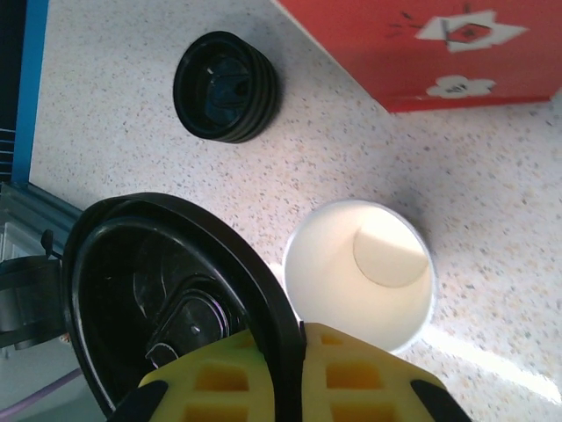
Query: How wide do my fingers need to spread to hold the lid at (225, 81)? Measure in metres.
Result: ~0.094 metres
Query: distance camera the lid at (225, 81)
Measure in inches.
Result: ~12.2 inches
